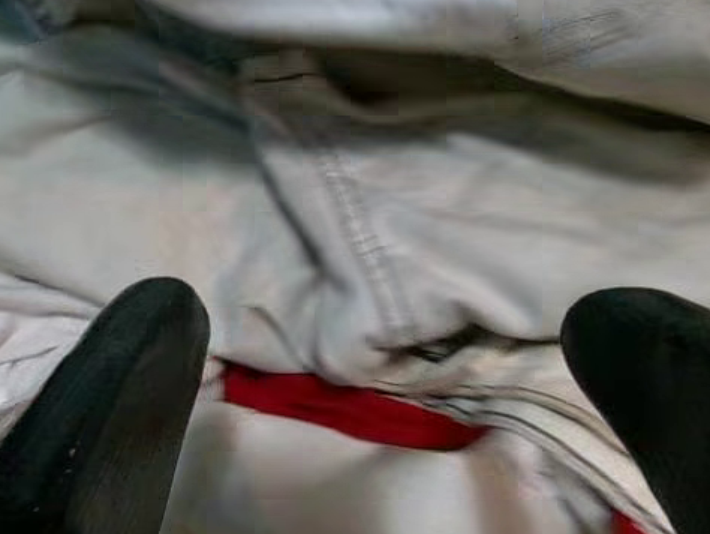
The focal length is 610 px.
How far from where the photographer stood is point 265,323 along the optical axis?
21.1 cm

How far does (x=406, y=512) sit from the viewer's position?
0.17 metres

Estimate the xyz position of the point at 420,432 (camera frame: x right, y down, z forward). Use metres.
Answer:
(0.020, 0.052, 0.189)

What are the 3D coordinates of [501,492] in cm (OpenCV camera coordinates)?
(4.0, 6.3, 16.8)

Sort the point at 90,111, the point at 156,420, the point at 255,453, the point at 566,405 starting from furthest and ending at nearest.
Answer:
the point at 90,111 > the point at 255,453 > the point at 566,405 > the point at 156,420

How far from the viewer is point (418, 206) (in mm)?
196

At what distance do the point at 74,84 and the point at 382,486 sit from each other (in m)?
0.21

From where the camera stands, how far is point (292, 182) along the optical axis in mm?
216

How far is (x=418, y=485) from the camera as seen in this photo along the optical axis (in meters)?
0.17

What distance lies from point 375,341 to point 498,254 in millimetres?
46

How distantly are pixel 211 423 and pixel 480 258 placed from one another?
103mm

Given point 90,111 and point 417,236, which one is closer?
point 417,236

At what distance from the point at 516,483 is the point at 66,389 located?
0.443 ft

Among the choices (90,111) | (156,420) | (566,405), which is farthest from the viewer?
(90,111)

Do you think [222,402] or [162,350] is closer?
[162,350]

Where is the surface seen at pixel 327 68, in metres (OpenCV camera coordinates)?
(-0.010, -0.072, 0.220)

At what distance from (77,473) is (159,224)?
0.18 meters

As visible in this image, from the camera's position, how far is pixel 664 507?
86mm

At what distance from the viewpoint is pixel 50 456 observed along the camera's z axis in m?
0.06

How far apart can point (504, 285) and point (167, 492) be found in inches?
4.67

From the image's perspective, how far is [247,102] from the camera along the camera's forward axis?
228 millimetres

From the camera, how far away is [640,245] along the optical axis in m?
0.18

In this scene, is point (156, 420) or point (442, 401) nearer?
point (156, 420)
